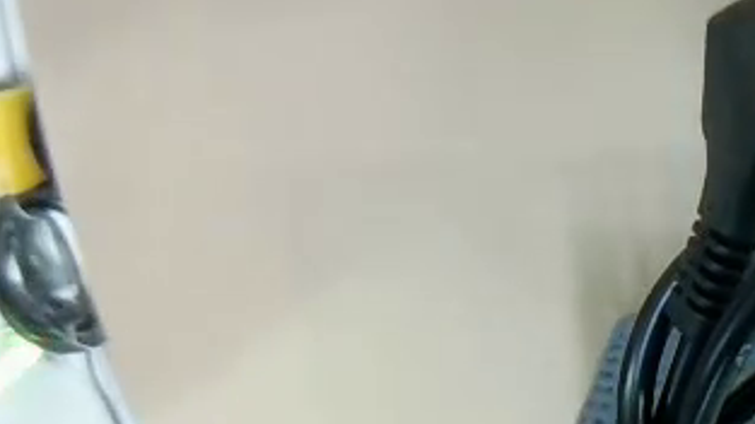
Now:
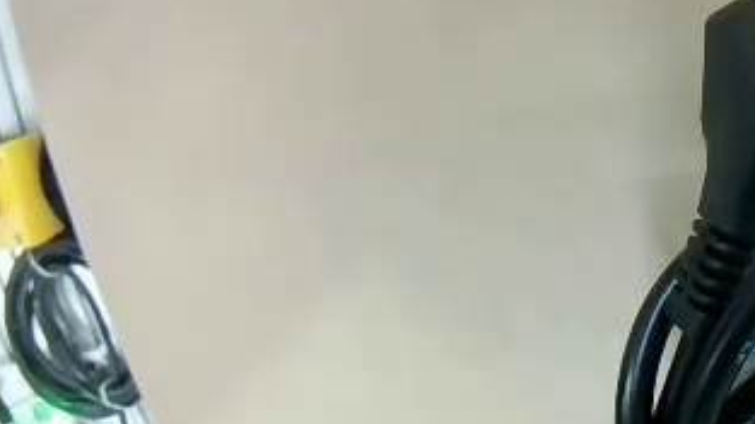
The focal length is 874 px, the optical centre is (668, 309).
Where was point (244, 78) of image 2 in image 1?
[228, 89]
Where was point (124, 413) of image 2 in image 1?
[89, 352]
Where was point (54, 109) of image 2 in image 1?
[51, 89]
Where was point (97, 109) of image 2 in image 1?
[92, 95]
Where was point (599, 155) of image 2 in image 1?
[536, 198]
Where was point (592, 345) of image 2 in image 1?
[515, 358]
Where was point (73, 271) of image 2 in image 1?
[51, 215]
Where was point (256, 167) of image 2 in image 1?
[233, 168]
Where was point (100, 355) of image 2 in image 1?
[70, 294]
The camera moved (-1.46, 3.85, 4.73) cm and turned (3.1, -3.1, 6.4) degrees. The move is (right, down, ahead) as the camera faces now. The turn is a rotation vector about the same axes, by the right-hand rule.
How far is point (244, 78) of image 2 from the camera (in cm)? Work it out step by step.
In image 1: (228, 89)
Lens distortion: too large to triangulate
Depth ≈ 33.6 cm
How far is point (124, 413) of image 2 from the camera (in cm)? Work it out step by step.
In image 1: (89, 352)
Lens distortion: too large to triangulate
Depth ≈ 57.5 cm
